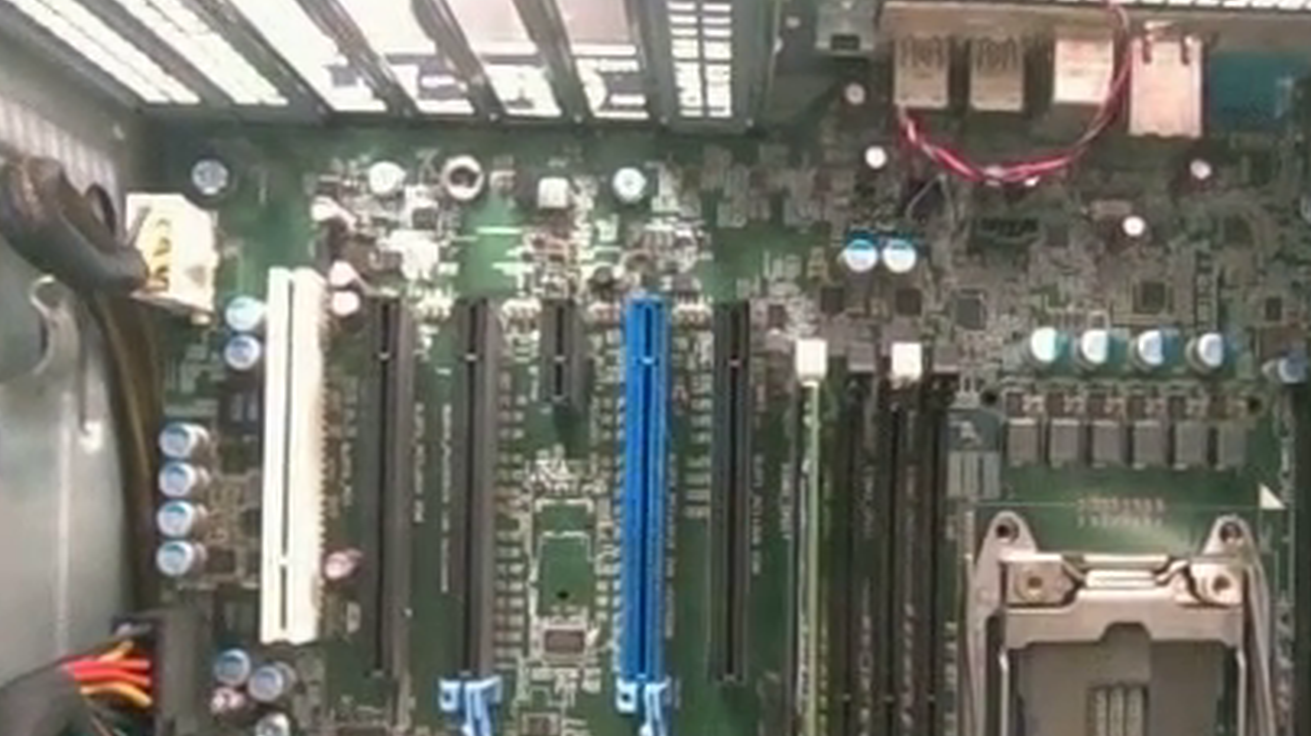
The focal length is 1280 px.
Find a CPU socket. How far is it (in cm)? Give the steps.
Pixel: (1114, 695)
Edge pixels: (968, 724), (1273, 724)
Size in the image = 1273 - 968 = 305 px
Real size ≈ 7.7 cm
Depth = focal length * real size / size in the image = 1280 * 7.7 / 305 = 32.3 cm
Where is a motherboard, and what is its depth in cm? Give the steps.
Pixel: (718, 549)
Edge pixels: (216, 662), (1299, 622)
Size in the image = sqrt((1299 - 216)^2 + (662 - 622)^2) = 1084 px
Real size ≈ 26.3 cm
Depth = focal length * real size / size in the image = 1280 * 26.3 / 1084 = 31.1 cm
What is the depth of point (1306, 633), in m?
0.317
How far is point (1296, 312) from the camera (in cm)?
32.1
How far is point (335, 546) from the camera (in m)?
0.307
